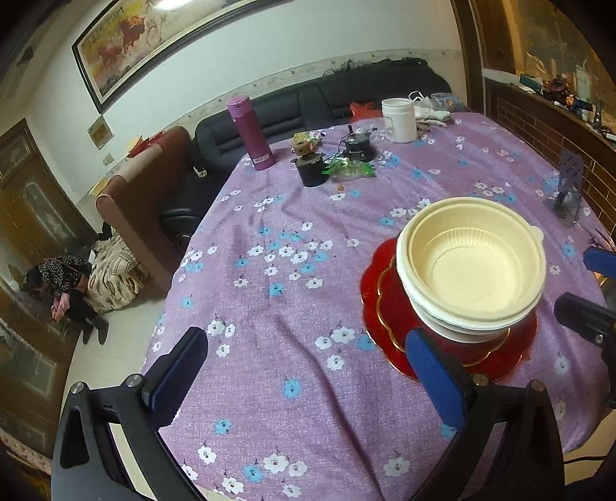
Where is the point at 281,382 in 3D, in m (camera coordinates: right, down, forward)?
(-0.029, 0.135, 0.235)

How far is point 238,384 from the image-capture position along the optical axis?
24.6cm

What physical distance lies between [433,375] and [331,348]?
7.06 inches

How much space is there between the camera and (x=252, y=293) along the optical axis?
0.329 m

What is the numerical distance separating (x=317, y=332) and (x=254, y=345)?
8.0cm

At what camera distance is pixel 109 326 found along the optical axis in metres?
1.570

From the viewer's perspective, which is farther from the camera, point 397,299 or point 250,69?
point 250,69

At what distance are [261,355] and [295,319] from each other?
0.200 ft

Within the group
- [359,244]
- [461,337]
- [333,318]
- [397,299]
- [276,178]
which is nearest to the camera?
[461,337]

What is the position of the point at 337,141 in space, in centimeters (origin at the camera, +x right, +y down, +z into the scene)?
(8.3, -32.4, 59.1)

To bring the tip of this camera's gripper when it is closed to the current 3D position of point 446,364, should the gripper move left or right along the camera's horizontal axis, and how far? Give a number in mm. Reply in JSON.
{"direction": "right", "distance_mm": 55}

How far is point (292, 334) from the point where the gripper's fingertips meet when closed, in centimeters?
15.5

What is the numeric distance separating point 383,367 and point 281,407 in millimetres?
115

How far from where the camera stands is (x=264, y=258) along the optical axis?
37.8cm

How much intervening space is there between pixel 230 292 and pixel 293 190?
265 mm

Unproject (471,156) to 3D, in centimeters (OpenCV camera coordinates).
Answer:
(36.7, -23.0, 40.0)

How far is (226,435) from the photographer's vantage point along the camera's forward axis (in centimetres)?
20.0

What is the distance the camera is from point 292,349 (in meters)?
0.259

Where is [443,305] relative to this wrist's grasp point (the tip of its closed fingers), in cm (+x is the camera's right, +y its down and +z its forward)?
(10.1, -0.1, 2.1)

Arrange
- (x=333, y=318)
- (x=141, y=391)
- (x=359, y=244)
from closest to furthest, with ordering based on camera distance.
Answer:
(x=141, y=391), (x=333, y=318), (x=359, y=244)

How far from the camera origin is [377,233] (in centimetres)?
34.4

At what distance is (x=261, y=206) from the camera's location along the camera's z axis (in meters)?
0.481

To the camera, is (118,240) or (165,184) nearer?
(165,184)

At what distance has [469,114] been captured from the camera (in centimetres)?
54.2

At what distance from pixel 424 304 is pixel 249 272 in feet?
0.884

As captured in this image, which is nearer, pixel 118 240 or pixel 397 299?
pixel 397 299

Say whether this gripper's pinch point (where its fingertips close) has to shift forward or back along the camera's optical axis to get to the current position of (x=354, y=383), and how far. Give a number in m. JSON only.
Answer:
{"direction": "forward", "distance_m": 0.083}
